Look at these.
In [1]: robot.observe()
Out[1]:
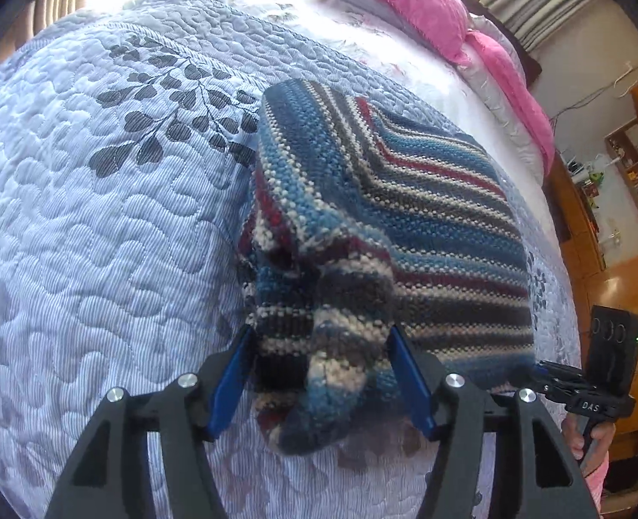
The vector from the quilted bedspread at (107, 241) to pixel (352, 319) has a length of 13.4 centimetres.
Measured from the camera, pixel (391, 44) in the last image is 41.2 centimetres away.
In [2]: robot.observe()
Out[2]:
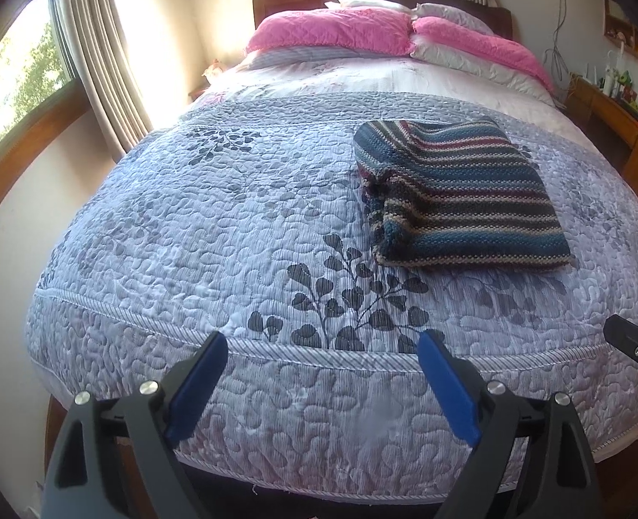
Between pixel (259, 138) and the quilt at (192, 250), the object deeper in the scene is pixel (259, 138).
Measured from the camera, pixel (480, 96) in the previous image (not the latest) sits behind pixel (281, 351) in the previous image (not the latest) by 51.1 centimetres.
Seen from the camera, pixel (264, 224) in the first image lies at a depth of 12.5 centimetres.
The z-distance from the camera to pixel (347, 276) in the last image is 27.1 centimetres.
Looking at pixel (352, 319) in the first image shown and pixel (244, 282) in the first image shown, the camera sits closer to pixel (352, 319) in the first image shown.
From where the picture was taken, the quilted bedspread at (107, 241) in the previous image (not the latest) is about 11.0 centimetres away.
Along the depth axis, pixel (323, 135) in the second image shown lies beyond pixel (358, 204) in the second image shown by 14.0 centimetres.
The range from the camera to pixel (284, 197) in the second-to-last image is 12.2 centimetres.
